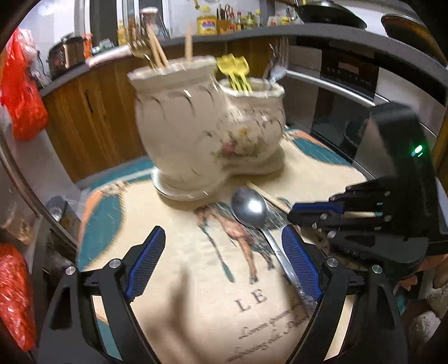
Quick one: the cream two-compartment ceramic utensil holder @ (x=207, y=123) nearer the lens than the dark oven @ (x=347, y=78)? Yep
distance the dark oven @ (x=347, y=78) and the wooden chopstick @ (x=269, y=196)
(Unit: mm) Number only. 429
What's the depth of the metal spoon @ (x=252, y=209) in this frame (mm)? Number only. 182
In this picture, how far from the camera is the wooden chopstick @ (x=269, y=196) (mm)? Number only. 206
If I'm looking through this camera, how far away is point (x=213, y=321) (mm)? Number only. 110
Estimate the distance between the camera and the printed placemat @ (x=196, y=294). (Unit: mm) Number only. 129
